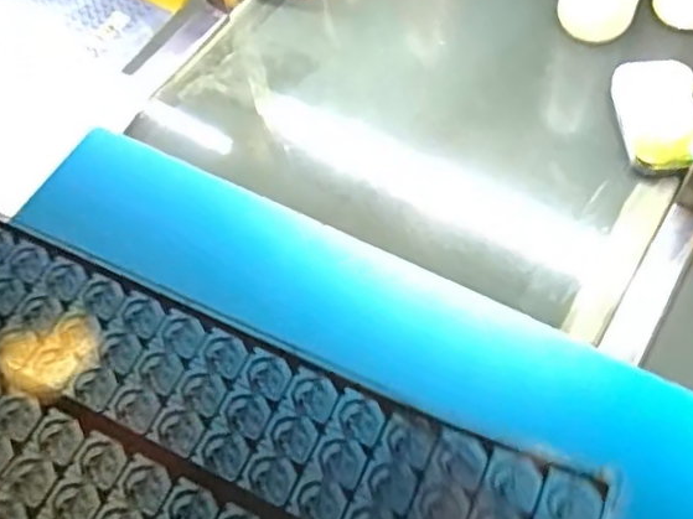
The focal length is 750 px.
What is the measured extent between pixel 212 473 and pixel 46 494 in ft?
0.382

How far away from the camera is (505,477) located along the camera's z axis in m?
0.507

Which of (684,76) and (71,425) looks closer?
(71,425)

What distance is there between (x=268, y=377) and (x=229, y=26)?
14.47 inches

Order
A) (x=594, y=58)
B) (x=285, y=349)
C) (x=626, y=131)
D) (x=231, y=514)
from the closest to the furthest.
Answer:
(x=231, y=514)
(x=285, y=349)
(x=626, y=131)
(x=594, y=58)

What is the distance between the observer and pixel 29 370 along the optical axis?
1.910 feet

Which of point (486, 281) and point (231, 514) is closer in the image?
point (231, 514)

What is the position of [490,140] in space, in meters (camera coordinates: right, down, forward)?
(0.133, -0.111, 0.683)

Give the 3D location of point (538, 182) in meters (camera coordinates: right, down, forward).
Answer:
(0.171, -0.068, 0.656)

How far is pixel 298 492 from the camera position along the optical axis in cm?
53.1

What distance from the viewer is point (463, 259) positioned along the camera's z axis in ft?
1.992

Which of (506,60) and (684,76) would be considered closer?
(684,76)

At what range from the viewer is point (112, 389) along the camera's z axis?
57.1 cm

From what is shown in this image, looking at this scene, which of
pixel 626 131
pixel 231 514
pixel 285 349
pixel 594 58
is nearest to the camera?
pixel 231 514

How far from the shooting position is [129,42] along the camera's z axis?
2.408 feet

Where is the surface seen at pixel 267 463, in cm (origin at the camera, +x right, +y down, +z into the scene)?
(-5.6, 14.4, 54.1)

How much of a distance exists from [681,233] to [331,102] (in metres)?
0.336

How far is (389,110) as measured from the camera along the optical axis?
71.1 centimetres

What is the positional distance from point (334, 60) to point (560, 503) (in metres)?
0.457

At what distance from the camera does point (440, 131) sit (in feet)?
2.287

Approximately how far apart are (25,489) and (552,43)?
1.956 ft

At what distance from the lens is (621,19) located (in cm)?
69.1

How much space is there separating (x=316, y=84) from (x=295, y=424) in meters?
0.336
